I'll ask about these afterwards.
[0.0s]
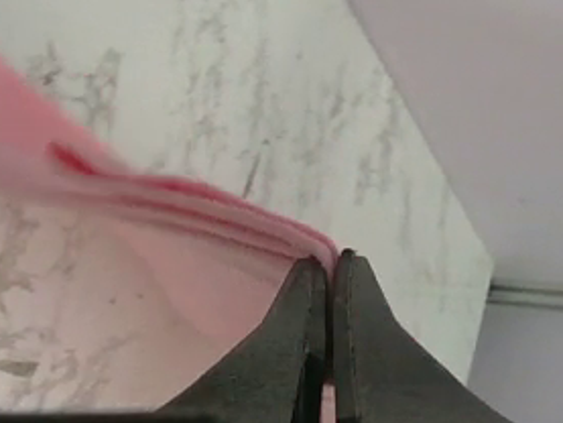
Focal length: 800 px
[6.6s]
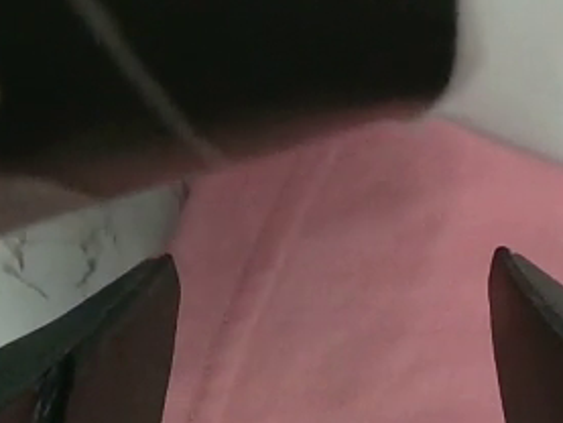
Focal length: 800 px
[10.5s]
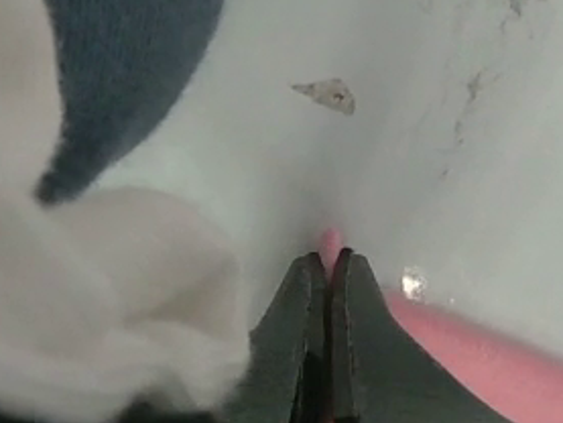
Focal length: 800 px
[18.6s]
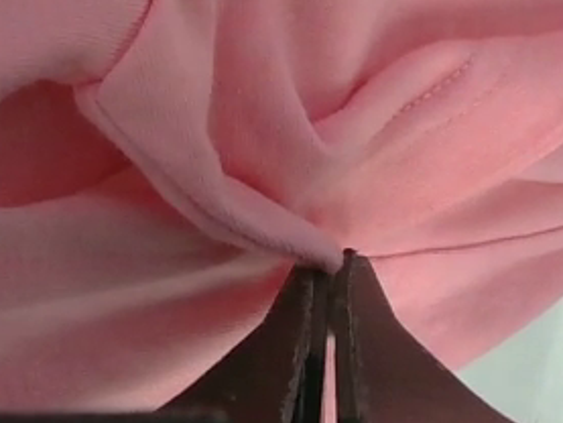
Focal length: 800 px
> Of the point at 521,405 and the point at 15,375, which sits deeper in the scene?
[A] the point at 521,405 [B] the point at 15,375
[A]
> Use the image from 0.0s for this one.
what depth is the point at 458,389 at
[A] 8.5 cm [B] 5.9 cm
[A]
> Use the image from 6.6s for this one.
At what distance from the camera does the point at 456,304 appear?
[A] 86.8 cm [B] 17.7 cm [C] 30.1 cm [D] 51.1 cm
[B]
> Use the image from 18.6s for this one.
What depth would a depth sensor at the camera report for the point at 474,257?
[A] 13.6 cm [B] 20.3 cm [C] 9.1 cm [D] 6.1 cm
[B]
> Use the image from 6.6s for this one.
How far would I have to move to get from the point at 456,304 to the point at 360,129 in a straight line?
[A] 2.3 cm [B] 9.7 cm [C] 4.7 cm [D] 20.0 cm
[C]
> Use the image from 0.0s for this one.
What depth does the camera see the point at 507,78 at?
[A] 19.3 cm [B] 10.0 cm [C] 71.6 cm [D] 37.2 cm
[C]
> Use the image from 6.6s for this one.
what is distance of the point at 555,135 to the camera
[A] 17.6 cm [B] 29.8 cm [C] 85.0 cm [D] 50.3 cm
[A]
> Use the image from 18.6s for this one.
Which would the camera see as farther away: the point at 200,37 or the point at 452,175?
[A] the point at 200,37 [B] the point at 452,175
[B]
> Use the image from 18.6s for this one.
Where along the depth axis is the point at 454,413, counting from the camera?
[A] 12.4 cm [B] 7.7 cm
[B]
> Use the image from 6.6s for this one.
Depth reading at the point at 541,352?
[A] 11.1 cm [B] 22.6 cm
[A]
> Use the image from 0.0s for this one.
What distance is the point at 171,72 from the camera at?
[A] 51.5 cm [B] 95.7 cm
[A]
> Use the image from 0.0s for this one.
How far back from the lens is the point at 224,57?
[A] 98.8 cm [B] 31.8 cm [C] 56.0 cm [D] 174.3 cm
[C]
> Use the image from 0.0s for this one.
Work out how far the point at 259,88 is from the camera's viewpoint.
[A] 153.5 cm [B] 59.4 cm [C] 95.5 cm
[B]
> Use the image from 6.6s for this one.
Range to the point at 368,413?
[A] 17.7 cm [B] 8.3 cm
[A]
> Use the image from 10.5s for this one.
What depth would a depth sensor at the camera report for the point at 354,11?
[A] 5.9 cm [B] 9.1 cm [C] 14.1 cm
[C]
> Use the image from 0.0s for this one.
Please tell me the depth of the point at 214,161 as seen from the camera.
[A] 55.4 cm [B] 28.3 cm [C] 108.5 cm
[A]
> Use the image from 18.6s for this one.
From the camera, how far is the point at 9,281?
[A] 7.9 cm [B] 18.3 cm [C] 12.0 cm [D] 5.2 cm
[C]
